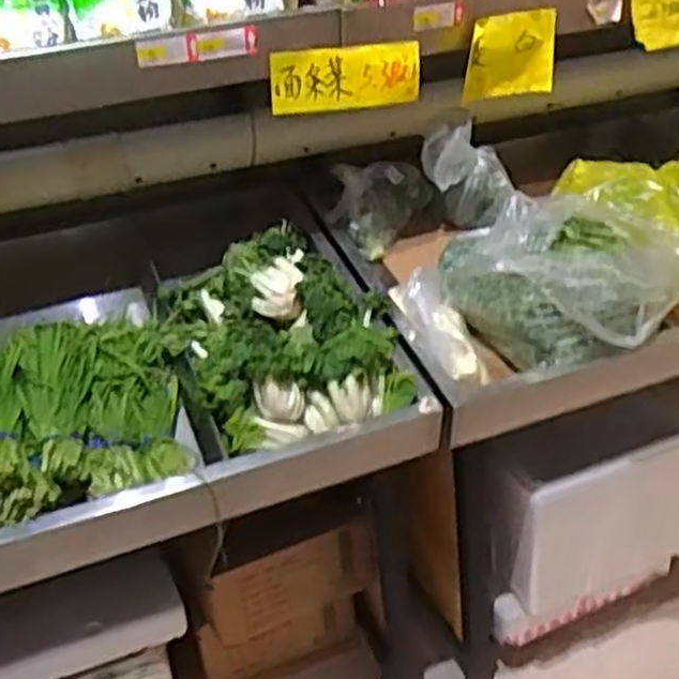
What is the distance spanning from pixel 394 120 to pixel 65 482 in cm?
89.5

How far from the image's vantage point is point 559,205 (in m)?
1.371

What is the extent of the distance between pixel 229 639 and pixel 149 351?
0.573 meters

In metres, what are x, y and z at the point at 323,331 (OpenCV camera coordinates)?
(-0.023, -0.012, 1.262)

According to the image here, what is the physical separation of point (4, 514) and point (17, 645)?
33.5 centimetres

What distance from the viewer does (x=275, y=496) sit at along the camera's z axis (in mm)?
1246

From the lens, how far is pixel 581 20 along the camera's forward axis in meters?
1.399

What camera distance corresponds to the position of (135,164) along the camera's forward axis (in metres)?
1.490

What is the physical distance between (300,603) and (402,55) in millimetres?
999

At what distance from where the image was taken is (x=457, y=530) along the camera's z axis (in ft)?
4.809

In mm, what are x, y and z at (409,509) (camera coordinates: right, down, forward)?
(122, 295, 1432)

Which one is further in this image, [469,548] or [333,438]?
[469,548]

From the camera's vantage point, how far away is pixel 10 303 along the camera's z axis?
1.569 metres

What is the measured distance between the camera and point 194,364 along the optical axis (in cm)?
128.2

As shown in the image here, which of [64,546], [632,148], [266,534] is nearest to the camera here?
[64,546]

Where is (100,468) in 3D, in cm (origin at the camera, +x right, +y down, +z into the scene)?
(-32.5, 17.6, 113.5)

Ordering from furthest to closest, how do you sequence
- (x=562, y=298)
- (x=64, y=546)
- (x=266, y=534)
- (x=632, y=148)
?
(x=632, y=148), (x=266, y=534), (x=562, y=298), (x=64, y=546)

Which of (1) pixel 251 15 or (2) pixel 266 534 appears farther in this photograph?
(2) pixel 266 534

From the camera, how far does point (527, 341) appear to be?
1305 millimetres

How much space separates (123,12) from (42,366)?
52.8 centimetres

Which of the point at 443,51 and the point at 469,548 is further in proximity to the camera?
the point at 469,548

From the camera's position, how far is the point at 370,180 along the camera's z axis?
1551 mm

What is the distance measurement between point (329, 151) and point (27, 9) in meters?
0.611
